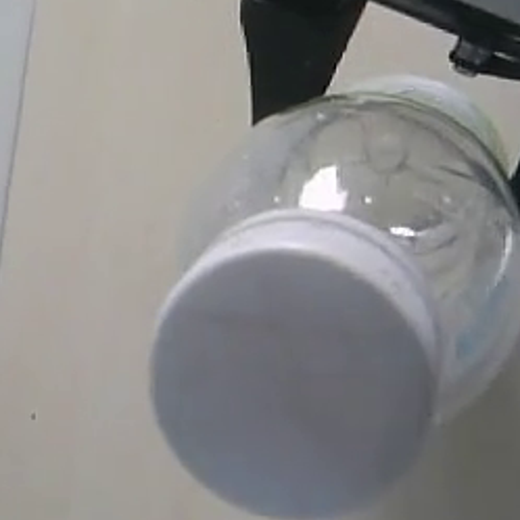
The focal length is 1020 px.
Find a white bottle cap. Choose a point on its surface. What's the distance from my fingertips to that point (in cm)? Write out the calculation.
Where the fingertips would meet: at (257, 447), depth ≈ 12.0 cm
White bottle cap: at (295, 345), depth ≈ 12.2 cm
Ahead = object depth - fingertip depth = 12.2 - 12.0 = 0.2 cm
Right of the fingertips ≈ 0.5 cm
Down from the fingertips ≈ -1.1 cm
Distance = sqrt(ahead^2 + right^2 + down^2) = sqrt(0.2^2 + 0.5^2 + (-1.1)^2) = 1.2 cm
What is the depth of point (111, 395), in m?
0.41
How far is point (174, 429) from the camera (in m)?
0.13
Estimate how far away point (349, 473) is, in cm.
12.3
